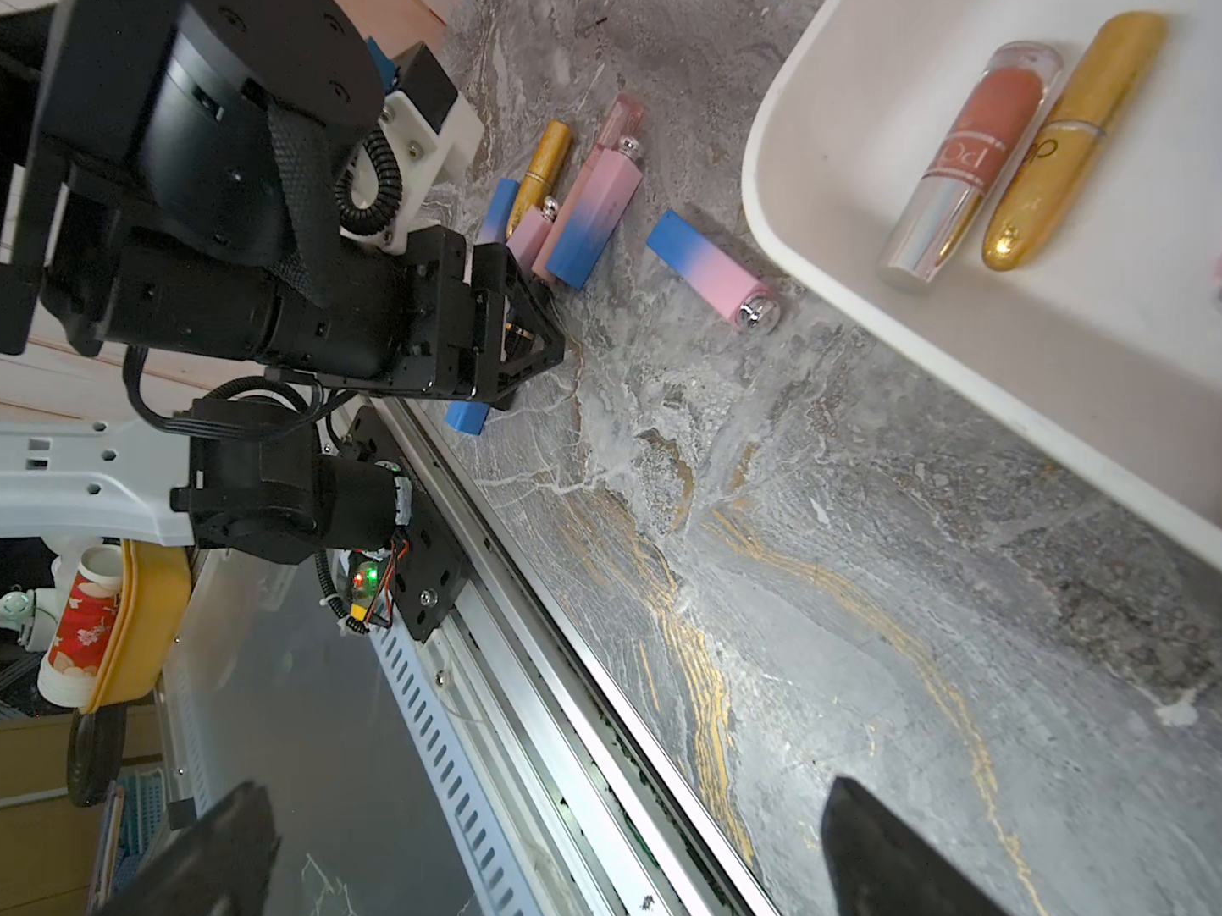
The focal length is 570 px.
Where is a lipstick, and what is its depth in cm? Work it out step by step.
Pixel: (1026, 64)
Endpoints: (939, 148), (996, 180)
Span in pixels = √((996 − 939)² + (180 − 148)²) = 65 px
Real span ≈ 2.2 cm
Depth = focal length × real span ÷ span in pixels = 570 × 2.2 ÷ 65 = 19.3 cm
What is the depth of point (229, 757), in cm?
59.8
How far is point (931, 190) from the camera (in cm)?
20.2
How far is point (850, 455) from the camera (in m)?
0.23
